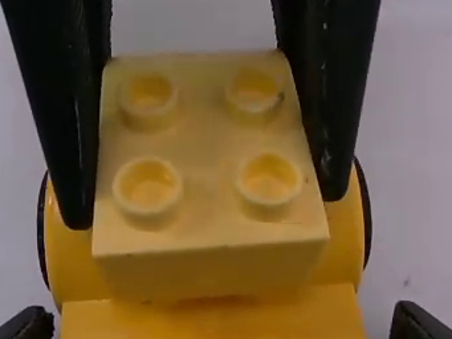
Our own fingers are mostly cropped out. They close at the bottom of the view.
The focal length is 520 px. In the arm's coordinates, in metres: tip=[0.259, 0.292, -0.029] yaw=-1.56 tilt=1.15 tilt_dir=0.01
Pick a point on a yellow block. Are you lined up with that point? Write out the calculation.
Yellow block: pixel (210, 204)
Spot straight below the gripper: (222, 334)
Error right in the picture ≈ -0.002 m
Error up in the picture ≈ 0.007 m
Picture right, in the arm's axes = (cos(yaw), sin(yaw)) = (cos(-1.56), sin(-1.56)) = (0.011, -1.000)
Picture up, in the arm's axes = (-sin(yaw), cos(yaw)) = (1.000, 0.011)
Move = error right × picture right + error up × picture up = -0.002 × (0.011, -1.000) + 0.007 × (1.000, 0.011) = (0.007, 0.002) m
New position = tip + move = (0.259, 0.292) + (0.007, 0.002) = (0.266, 0.294) m
Length of the move = √(0.007² + 0.002²) = 0.007 m
Lined up (within 0.02 m)? 0.007 < 0.02, so yes
